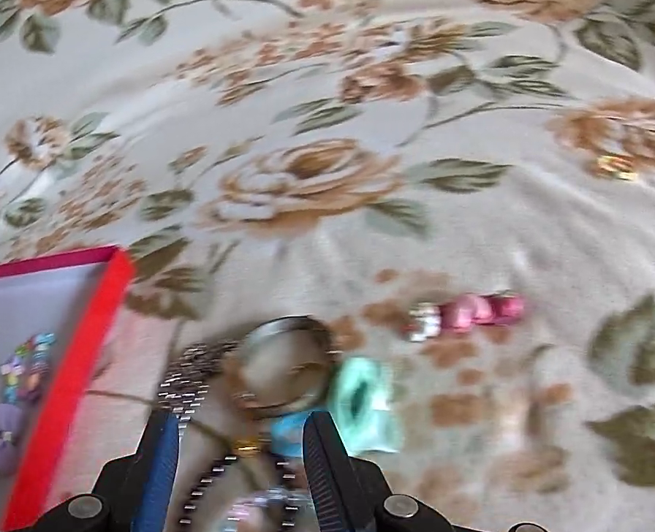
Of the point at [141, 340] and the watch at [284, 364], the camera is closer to the watch at [284, 364].
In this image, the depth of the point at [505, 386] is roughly 190 mm.
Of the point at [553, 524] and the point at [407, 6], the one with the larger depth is the point at [407, 6].
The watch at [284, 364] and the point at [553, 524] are 155 mm apart.
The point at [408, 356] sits 217 mm from the camera.
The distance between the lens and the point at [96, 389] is 251 mm.
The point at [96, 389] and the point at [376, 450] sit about 182 mm from each other.
